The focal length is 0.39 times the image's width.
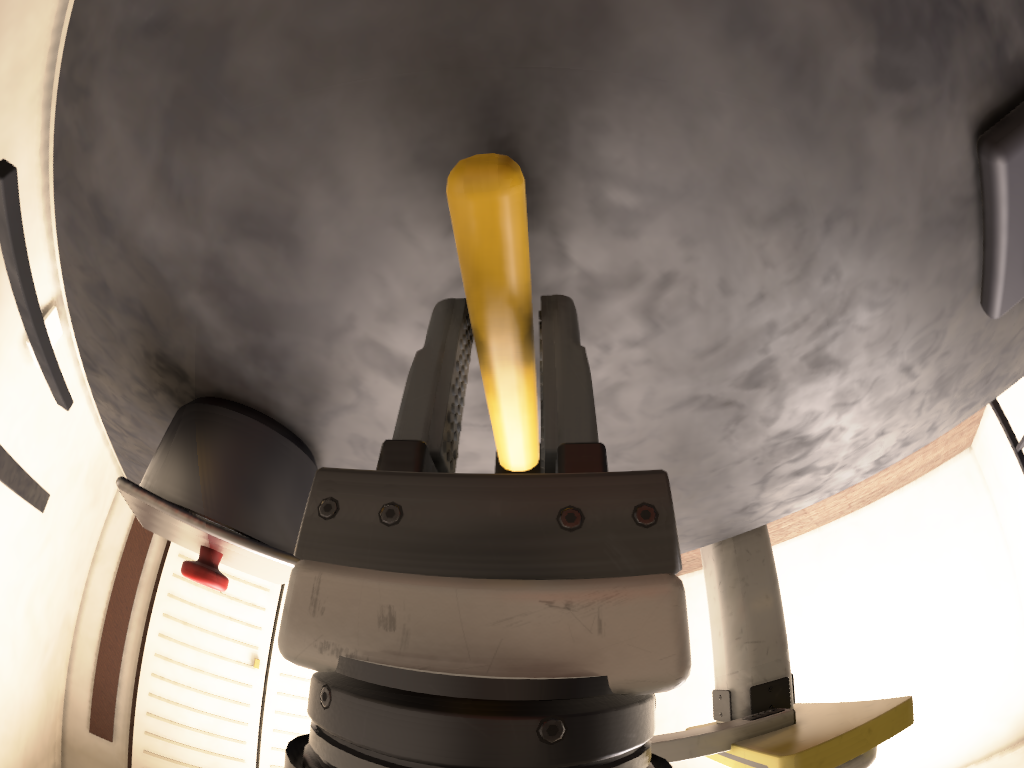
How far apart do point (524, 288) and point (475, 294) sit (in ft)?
0.04

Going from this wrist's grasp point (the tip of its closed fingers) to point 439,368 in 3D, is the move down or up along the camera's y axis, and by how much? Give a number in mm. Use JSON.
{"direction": "down", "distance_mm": 18}

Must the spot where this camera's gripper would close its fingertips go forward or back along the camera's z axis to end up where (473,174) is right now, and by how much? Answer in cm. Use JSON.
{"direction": "back", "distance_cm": 5.1}

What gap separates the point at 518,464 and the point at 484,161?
12.1cm

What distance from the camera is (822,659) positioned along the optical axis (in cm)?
215.1

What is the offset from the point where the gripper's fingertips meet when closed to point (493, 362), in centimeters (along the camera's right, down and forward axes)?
(-0.3, 1.6, -0.9)

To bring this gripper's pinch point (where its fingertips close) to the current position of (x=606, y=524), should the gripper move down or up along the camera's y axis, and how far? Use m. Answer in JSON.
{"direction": "down", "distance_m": 0.045}

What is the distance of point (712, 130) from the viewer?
10.1 centimetres

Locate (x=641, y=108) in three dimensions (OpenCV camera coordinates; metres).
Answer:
(0.040, -0.084, 0.099)

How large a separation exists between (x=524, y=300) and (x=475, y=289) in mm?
13

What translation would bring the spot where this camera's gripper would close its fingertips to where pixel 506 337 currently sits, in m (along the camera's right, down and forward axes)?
(0.001, 0.009, -0.017)

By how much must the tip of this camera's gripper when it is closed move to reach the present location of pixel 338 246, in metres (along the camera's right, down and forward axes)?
(-0.066, -0.032, 0.013)

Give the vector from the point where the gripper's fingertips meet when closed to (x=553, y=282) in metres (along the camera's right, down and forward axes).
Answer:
(0.018, -0.018, 0.026)

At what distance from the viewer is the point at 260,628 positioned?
2069 millimetres

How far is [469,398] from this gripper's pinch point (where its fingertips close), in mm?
92

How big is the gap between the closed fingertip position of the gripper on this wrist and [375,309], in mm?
70

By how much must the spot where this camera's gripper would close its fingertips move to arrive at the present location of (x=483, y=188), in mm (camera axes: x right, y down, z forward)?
(-4, -19, -50)

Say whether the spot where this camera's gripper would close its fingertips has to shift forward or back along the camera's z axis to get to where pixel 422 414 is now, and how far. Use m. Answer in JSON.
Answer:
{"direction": "back", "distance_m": 0.035}

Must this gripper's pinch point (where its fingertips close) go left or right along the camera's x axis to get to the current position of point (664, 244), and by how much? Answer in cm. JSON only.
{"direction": "right", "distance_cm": 5.9}

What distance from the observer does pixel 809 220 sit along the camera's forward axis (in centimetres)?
11.9
